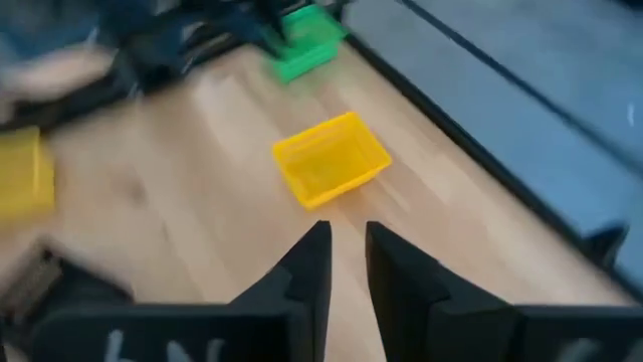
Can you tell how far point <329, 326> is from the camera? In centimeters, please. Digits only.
43.1

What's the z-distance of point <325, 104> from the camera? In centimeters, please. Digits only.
60.2

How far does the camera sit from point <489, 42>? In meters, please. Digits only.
2.035

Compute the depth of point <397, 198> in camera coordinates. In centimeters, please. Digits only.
52.0

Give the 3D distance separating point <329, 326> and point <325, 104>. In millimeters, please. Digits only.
380

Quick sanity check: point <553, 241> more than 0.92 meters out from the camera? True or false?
False.

